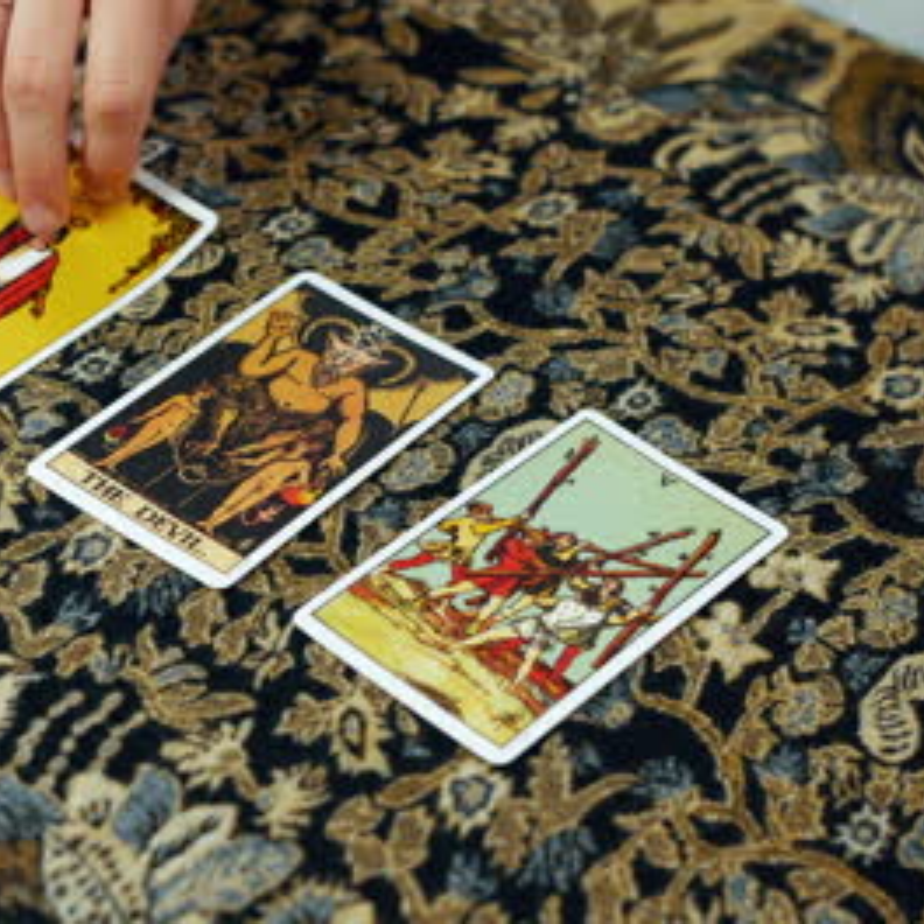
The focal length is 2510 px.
Please verify whether the lens is less than 30cm from the tarot card at (540,582). Answer in JSON.
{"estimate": false}
What distance separates the spot at pixel (866,393) from the camera in cm? Answer in JSON.
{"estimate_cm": 72.9}
depth from camera for the spot at pixel (785,400)
Use cm. Answer in JSON.
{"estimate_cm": 72.6}
The spot at pixel (523,400) closer than 32cm to the lens? Answer in JSON.
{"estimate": false}
How far into the scene is the spot at pixel (656,649), counting from the camera in cm? Answer in JSON.
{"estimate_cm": 66.2}
